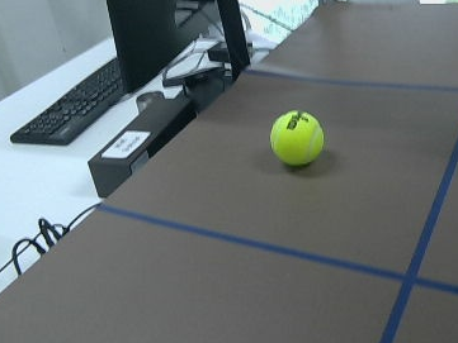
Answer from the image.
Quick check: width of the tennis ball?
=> 7 cm
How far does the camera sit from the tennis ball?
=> 73 cm
